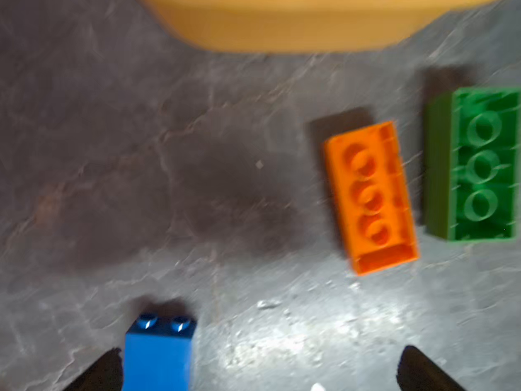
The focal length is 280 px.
Viewing this photo upside down, on which side of the green lego at (472, 127) does the blue lego at (157, 355) appear: right or left?
Right
Would denying that the blue lego at (157, 355) is to the right of the green lego at (472, 127) be a mistake?
No
A puck slides from the orange lego at (362, 153) horizontally toward the left border of the image. Will it go over the image's central vertical line?
Yes
